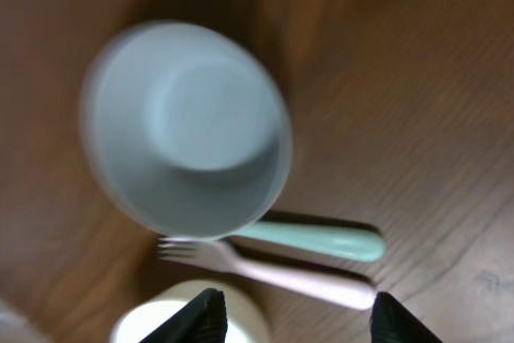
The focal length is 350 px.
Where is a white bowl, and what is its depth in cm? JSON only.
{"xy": [186, 123], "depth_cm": 23.6}
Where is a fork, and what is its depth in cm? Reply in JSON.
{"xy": [344, 291], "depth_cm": 25.2}
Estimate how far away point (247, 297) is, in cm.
27.4
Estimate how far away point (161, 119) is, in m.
0.24
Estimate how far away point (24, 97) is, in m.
0.26
